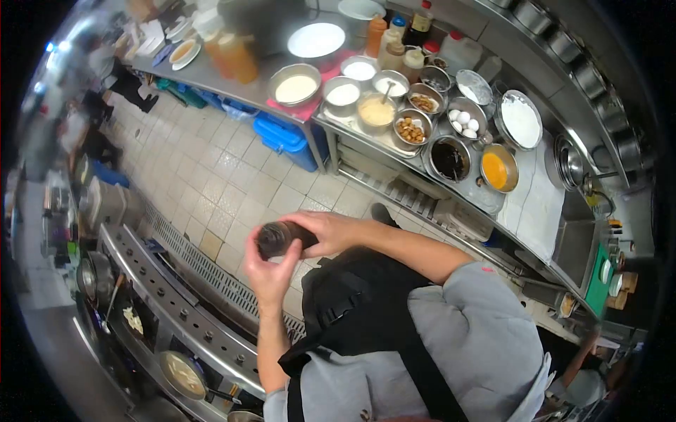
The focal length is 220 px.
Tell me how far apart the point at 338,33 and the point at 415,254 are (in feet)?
2.412

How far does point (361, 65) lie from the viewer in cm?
67.0

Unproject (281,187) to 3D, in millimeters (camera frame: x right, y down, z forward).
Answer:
(-434, -168, 1579)

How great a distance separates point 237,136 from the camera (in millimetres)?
1709

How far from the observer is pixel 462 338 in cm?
15.7

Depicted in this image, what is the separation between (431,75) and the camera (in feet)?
2.201

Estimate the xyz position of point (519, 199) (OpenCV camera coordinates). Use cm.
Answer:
(70.9, -4.3, 63.6)

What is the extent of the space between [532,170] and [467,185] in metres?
0.407

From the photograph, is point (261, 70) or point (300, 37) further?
point (261, 70)

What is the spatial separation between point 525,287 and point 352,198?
74.50 inches

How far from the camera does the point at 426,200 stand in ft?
4.571

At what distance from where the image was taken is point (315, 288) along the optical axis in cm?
40.9

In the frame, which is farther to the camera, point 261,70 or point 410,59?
point 261,70

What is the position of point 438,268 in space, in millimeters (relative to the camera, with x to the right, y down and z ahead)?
(179, 107, 356)

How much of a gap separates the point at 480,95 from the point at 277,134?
3.027 ft

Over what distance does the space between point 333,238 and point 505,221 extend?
26.27 inches

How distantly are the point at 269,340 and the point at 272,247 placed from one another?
18.3 cm

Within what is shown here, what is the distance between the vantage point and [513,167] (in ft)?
1.989

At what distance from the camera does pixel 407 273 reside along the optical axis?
38.1 cm

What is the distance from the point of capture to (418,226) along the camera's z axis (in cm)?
157.7
